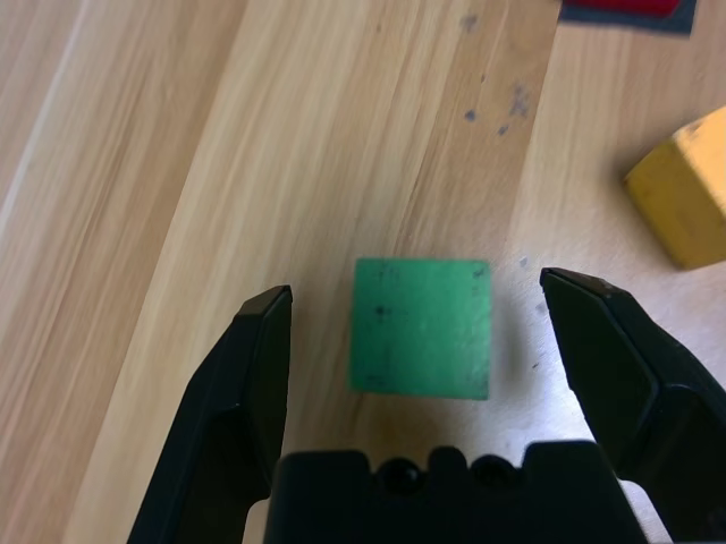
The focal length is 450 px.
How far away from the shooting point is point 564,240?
0.566ft

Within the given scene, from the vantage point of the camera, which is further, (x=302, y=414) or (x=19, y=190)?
(x=19, y=190)

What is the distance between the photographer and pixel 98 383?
0.632 feet

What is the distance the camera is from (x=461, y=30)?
19.7 centimetres

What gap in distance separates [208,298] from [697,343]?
18.8 centimetres

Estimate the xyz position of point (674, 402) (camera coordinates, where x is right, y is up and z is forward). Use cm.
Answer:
(5.2, -2.2, 7.5)

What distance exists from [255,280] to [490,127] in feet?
0.386

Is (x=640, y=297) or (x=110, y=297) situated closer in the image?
(x=640, y=297)

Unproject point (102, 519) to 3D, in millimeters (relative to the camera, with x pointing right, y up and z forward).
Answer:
(-106, -100, 182)

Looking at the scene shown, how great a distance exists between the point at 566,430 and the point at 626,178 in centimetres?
9.7

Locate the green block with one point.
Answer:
(422, 326)

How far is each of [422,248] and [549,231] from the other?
50 millimetres

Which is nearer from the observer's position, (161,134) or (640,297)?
(640,297)

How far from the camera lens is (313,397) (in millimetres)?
178

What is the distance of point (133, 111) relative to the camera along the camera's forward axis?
0.214m

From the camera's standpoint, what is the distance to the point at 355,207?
0.191 metres

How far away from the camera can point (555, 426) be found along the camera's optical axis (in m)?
0.162

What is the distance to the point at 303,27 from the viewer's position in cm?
21.0
